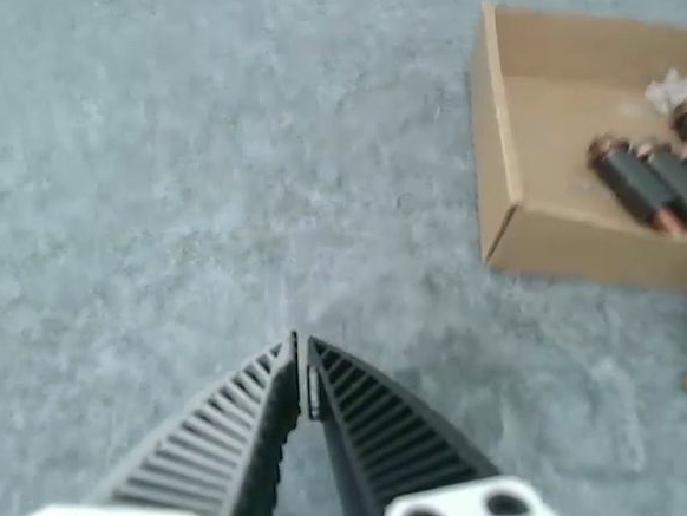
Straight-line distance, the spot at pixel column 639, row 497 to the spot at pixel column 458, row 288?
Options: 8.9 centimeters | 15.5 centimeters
8.9 centimeters
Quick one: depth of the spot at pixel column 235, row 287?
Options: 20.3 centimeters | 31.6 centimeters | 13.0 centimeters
20.3 centimeters
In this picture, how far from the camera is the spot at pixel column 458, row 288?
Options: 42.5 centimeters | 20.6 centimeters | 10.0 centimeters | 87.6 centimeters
20.6 centimeters
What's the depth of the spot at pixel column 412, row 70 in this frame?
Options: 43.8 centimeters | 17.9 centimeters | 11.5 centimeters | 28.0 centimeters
28.0 centimeters
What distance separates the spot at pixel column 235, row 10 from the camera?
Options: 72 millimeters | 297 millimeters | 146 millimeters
297 millimeters
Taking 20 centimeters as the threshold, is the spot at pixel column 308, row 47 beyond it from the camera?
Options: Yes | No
Yes
